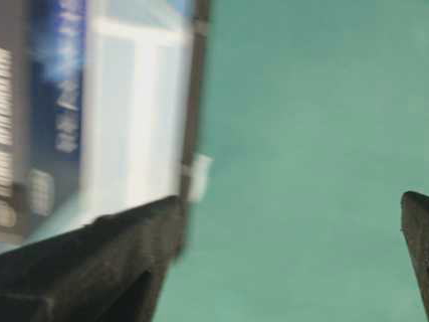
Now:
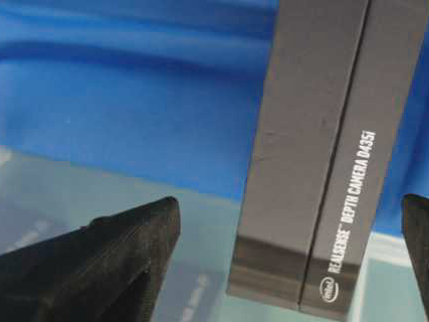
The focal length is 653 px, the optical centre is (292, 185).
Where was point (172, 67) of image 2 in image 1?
out of view
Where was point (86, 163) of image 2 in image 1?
out of view
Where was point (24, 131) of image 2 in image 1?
out of view
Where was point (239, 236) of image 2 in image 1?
out of view
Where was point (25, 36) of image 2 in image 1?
out of view
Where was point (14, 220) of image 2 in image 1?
out of view
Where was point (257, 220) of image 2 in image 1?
out of view
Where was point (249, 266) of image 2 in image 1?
out of view
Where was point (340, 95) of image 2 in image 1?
out of view
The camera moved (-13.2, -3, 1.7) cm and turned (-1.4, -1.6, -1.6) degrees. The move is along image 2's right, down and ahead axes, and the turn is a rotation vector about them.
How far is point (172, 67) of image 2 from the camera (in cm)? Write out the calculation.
In image 1: out of view, so can't triangulate
Depth: about 31.8 cm
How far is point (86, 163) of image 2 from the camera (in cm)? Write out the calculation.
In image 1: out of view, so can't triangulate
Depth: about 34.5 cm
